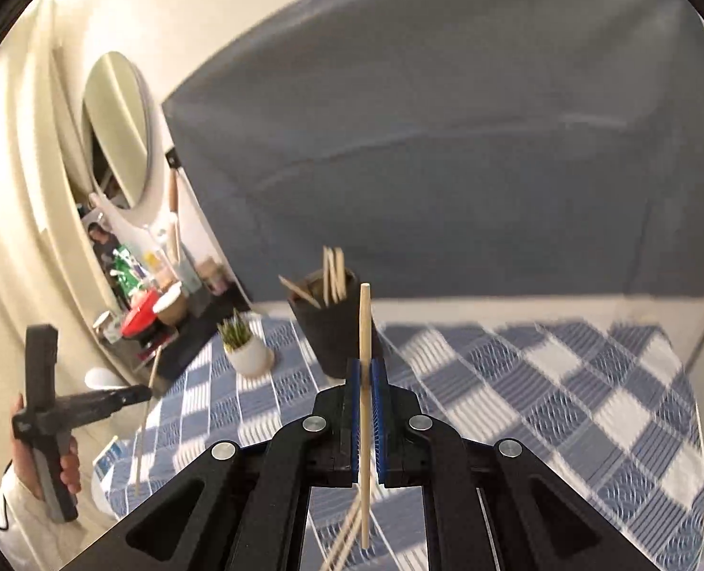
Q: Please report the distance between the lens and point <509, 285>.
A: about 46.9 cm
Q: Tell me the distance from the viewpoint to point <252, 369>.
A: about 52.1 cm
Q: What distance is point <240, 422> from the camera at?
A: about 43.6 cm
Q: Please determine whether point <346, 457> is closer to the camera than point <485, 101>. Reply YES or NO.
A: YES
Q: How far does point <581, 200> sit from point <346, 457>?
A: about 47.2 cm
